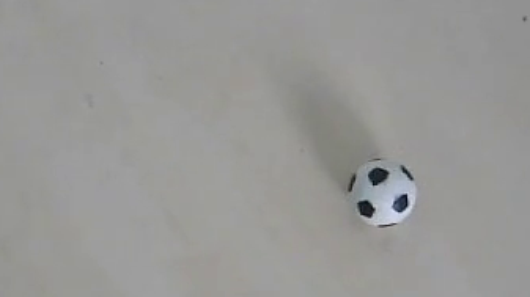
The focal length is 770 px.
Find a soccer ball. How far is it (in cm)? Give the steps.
Position in the image: (384, 189)
Edge pixels: (372, 160), (394, 224)
Size in the image = √((394 − 372)² + (224 − 160)²) = 68 px
Actual size ≈ 3.5 cm
Depth = focal length × actual size / size in the image = 770 × 3.5 / 68 = 39.6 cm
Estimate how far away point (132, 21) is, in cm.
46.0
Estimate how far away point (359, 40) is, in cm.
45.3
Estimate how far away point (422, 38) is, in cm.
45.2
